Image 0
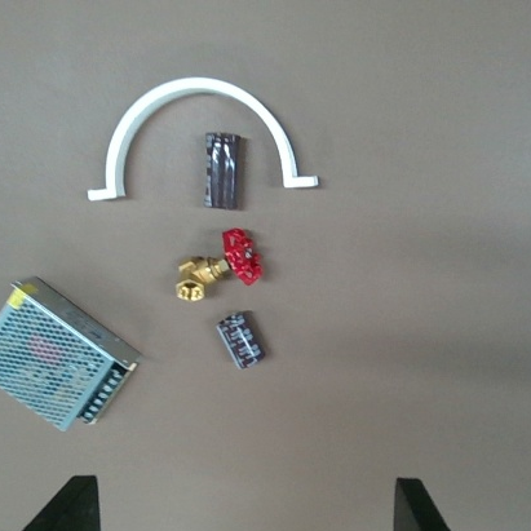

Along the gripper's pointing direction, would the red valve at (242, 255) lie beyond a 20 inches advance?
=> No
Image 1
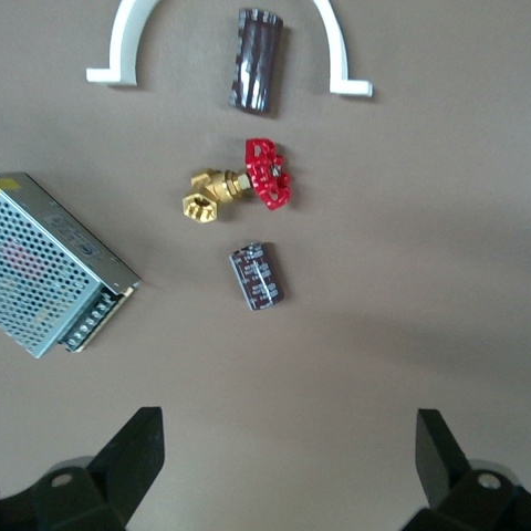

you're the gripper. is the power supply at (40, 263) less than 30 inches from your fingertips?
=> Yes
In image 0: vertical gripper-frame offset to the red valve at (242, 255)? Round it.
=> Estimate: 4 inches up.
